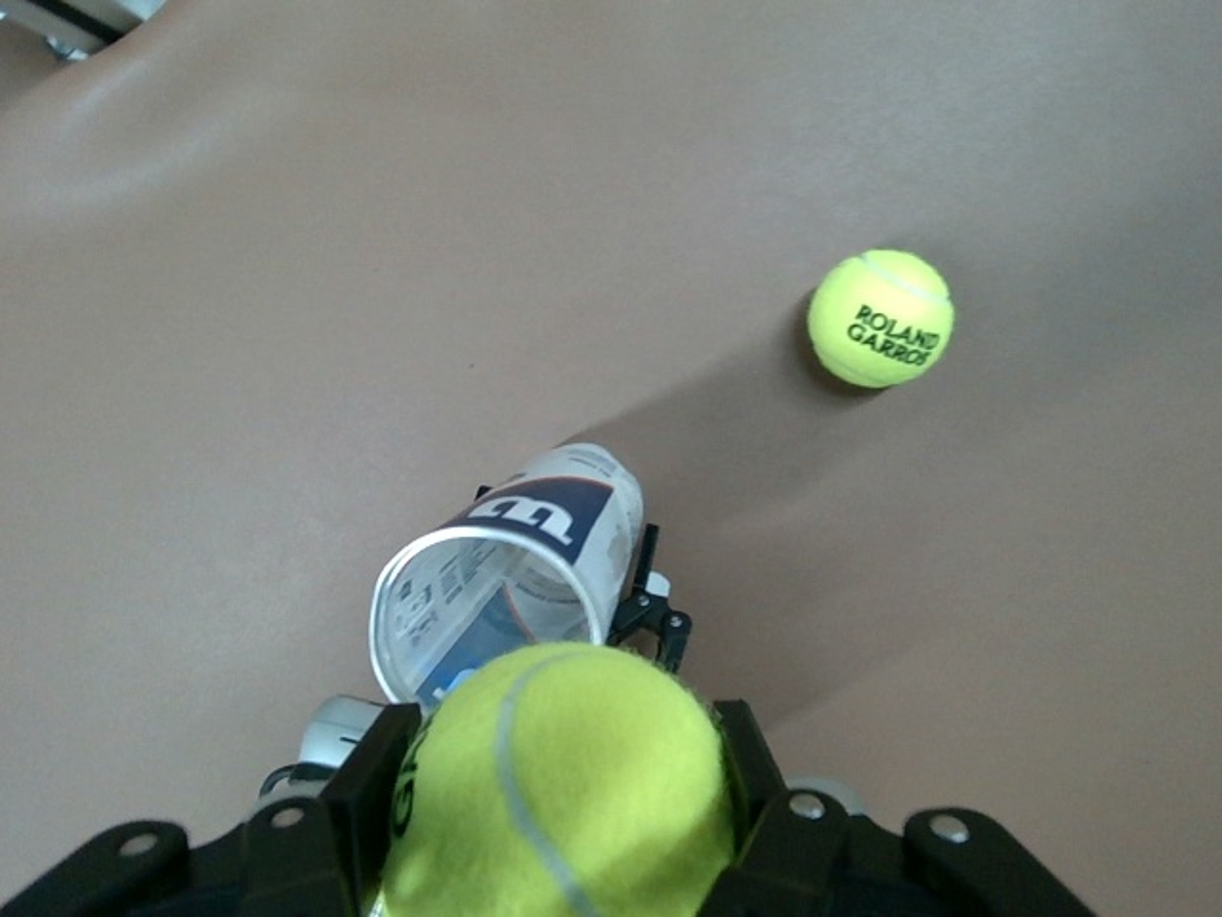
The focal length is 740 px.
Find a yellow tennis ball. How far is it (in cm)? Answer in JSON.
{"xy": [560, 784], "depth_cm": 10.4}
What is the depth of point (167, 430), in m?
0.46
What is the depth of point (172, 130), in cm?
42.1
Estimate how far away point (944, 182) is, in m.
0.39
